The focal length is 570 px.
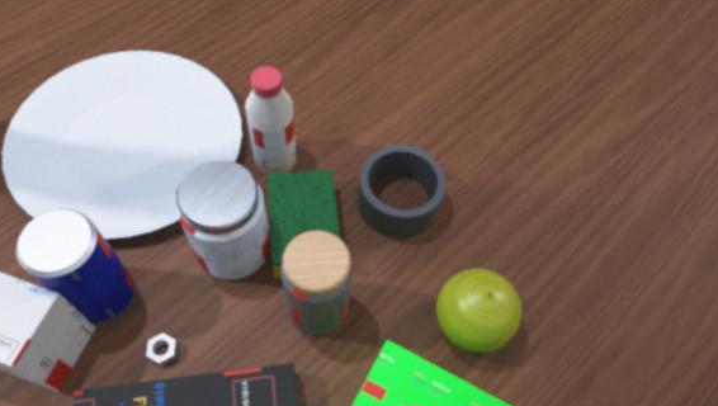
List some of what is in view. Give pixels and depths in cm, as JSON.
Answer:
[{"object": "plate", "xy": [118, 138], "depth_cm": 67.5}, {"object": "jar", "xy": [316, 282], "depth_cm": 47.5}]

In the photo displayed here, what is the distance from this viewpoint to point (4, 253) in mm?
595

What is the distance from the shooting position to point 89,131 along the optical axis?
67.8cm

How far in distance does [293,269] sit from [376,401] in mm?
130

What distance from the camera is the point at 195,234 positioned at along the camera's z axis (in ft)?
1.691

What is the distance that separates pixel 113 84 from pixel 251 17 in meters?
0.212

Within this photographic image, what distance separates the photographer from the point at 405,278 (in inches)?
23.98

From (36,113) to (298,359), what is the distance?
17.04 inches

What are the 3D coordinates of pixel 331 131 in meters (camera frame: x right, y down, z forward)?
(-0.035, -0.088, 0.706)

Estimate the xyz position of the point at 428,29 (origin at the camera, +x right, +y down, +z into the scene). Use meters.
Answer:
(0.095, -0.241, 0.808)

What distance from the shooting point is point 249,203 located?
51.4 cm

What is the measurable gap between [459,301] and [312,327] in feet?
0.473

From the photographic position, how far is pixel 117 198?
2.077 feet

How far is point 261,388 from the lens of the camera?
505 mm

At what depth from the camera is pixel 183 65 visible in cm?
72.0
